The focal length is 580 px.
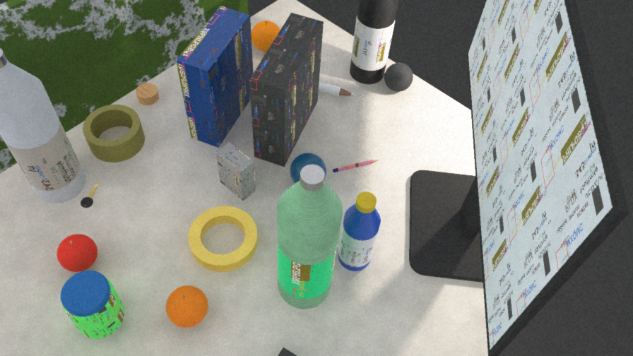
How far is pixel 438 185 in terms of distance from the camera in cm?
108.0

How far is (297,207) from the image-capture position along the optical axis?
73.3cm

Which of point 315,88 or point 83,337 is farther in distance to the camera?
point 315,88

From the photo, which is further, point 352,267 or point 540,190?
point 352,267

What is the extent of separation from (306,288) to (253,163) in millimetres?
246

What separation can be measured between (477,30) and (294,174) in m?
0.416

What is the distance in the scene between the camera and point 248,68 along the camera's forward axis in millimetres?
1124

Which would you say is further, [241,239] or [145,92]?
[145,92]

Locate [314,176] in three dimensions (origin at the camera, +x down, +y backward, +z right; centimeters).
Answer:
(-0.2, -70.7, -0.2)

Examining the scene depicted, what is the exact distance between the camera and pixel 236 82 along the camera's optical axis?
3.577 ft

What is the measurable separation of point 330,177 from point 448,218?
0.229m

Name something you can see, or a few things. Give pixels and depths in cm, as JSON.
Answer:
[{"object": "bottle", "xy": [307, 239], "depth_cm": 75.1}, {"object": "cylinder", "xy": [147, 94], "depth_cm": 116.3}, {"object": "box", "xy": [285, 88], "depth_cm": 93.3}]

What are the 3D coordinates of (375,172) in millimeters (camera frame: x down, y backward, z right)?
(-10, -1103, 112)

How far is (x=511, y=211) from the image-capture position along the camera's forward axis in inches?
28.69

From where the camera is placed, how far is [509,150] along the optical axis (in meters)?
0.769

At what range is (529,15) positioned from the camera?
2.452 ft

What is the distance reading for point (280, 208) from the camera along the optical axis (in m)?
0.762

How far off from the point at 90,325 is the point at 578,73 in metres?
0.723
